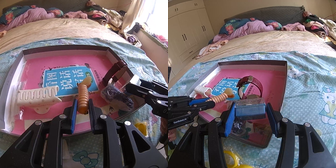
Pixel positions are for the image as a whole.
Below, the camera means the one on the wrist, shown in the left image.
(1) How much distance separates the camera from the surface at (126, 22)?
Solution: 110.3 cm or so.
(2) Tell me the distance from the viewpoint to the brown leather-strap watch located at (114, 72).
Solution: 14.8 cm from the camera.
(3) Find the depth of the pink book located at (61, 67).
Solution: Depth: 20.3 cm.
